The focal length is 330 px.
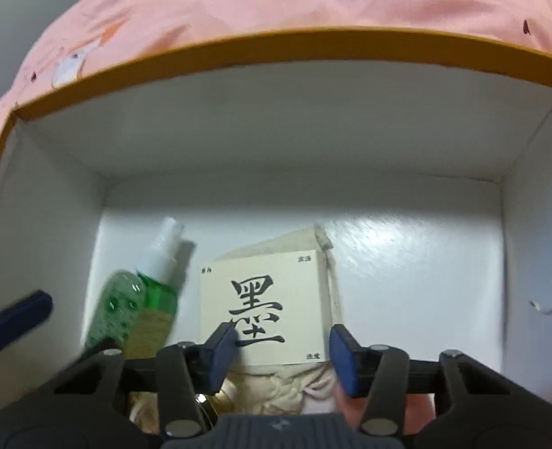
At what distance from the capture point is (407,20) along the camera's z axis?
0.245 m

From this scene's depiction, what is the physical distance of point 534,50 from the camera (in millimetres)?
86

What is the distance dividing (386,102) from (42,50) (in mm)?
572

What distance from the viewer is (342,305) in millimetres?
181

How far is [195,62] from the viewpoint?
0.126m

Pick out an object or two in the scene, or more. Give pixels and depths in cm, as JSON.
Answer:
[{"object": "cream drawstring pouch", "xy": [284, 391], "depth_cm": 13.5}]

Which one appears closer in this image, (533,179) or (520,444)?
(520,444)

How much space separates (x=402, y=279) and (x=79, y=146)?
21.8 centimetres

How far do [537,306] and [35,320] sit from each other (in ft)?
0.808

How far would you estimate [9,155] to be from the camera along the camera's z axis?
152 millimetres

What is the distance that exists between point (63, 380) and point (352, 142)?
16.4 centimetres

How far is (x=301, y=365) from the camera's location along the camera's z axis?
0.439 ft

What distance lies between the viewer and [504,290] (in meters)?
0.162

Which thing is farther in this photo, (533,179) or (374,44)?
(533,179)

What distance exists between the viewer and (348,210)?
0.646 ft

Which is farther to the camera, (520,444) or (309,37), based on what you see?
(309,37)

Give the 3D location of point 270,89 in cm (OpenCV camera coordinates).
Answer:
(-0.3, -5.9, 14.0)

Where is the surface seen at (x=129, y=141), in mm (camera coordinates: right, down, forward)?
(-89, -52, 188)
